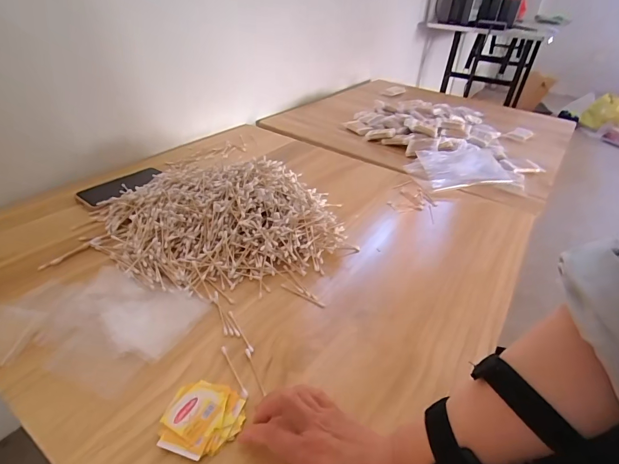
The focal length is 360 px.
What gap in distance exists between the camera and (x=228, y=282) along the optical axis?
51.1cm

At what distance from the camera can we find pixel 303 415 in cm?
31.6

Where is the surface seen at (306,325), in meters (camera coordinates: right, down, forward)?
(-0.004, 0.120, 0.456)

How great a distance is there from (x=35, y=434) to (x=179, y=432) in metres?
0.132

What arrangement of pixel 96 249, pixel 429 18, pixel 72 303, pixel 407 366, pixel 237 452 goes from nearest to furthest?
pixel 237 452 < pixel 407 366 < pixel 72 303 < pixel 96 249 < pixel 429 18

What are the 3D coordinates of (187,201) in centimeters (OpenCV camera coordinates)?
(-20.6, -5.2, 60.2)

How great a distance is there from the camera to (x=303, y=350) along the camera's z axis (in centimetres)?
42.5

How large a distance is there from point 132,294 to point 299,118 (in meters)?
0.848

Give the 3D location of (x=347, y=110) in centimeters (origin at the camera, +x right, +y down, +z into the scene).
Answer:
(13.4, -43.7, 127.6)

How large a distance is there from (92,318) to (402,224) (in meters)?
0.528

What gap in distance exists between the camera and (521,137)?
1.113 metres

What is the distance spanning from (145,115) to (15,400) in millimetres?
1033

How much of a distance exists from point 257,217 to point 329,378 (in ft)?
0.907

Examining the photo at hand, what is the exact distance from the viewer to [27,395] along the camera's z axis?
0.361 meters

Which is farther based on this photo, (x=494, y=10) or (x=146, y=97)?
(x=494, y=10)

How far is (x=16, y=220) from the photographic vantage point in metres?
0.608

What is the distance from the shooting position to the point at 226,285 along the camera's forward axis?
0.506 metres

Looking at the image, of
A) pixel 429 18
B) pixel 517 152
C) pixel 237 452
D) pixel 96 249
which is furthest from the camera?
pixel 429 18

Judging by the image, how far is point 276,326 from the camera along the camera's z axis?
45.1 centimetres

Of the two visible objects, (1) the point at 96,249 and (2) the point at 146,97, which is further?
(2) the point at 146,97

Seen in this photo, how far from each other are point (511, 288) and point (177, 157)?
75.7 cm

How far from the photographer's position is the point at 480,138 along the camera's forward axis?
40.01 inches

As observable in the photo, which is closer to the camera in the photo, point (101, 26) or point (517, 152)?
point (101, 26)
